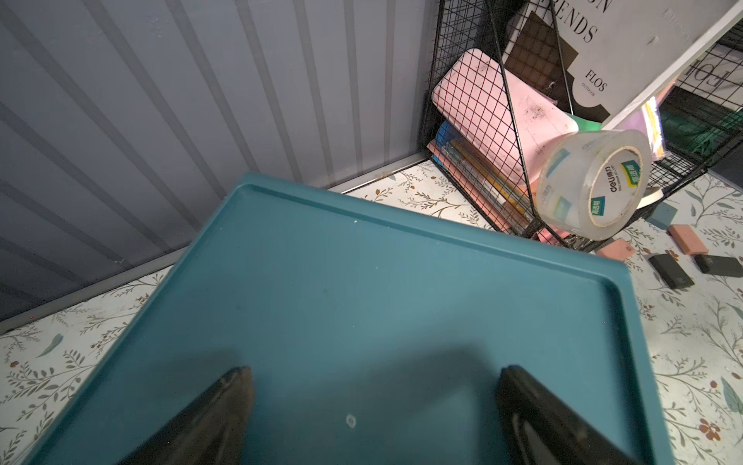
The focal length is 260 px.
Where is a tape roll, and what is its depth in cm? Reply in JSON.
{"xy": [594, 175], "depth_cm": 25.6}
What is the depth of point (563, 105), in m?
0.325
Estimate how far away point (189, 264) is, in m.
0.124
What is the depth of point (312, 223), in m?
0.137
